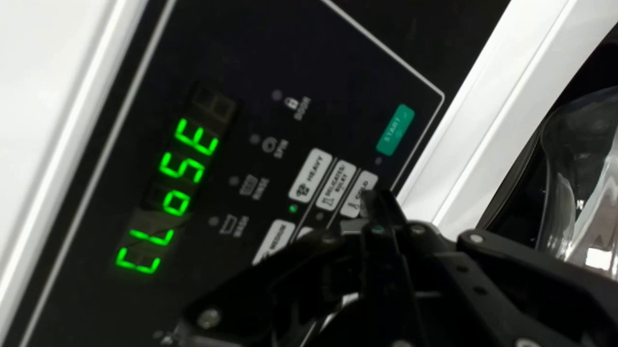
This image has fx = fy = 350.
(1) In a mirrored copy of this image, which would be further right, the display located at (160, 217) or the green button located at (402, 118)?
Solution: The display
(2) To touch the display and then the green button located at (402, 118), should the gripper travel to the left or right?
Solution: Right
